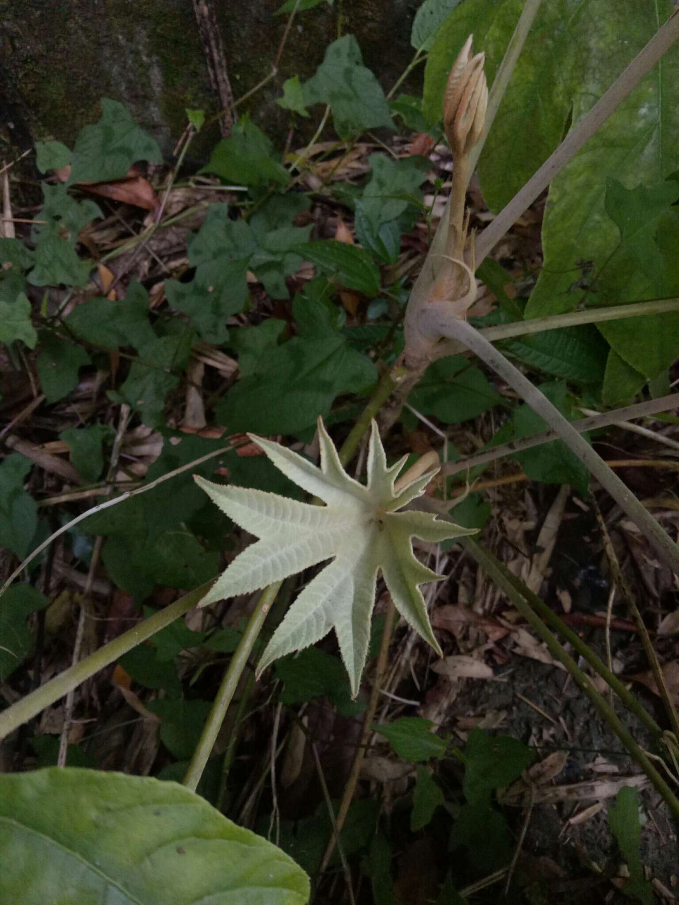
Prompt: Any idea how wide the emerging shoot bud is? Answer in cm. Tell me briefly.
Response: Around 2.5 centimetres, I'd say.

Prompt: Is the breadth of the dark green leaf at (298, 379) smaller than 5 centimetres? Return a boolean.
Response: false

Prompt: What does the emerging shoot bud measure lengthwise? Answer in cm. Tell me briefly.
Response: 7.0 centimetres or so.

Prompt: How far does the camera sit from the dark green leaf at (298, 379)? Answer in cm. Tell me briefly.
Response: Depth: 64.0 centimetres.

Prompt: How far back from the lens is the emerging shoot bud? Answer in cm. Tell me briefly.
Response: The camera is 42.2 centimetres from the emerging shoot bud.

